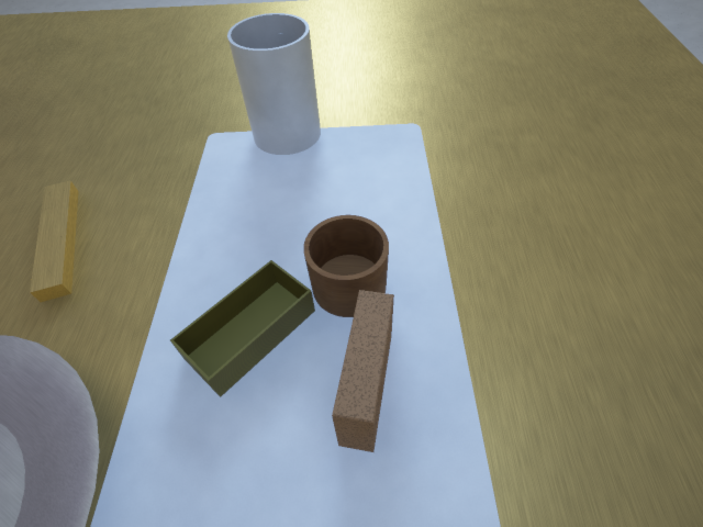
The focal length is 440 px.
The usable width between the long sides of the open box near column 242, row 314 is 41 millimetres.
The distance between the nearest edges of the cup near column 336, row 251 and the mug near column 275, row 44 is 154 millimetres.
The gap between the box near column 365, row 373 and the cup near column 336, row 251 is 14 millimetres.
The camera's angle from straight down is 38 degrees.
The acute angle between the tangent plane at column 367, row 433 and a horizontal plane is 90 degrees.
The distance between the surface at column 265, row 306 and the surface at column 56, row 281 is 175 millimetres.
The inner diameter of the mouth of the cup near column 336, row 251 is 55 millimetres.
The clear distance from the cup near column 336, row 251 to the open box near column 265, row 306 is 5 millimetres.
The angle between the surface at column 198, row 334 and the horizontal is 90 degrees.
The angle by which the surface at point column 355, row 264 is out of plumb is 90 degrees.
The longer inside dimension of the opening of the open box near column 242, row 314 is 90 millimetres.
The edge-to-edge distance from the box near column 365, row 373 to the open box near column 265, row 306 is 42 millimetres.
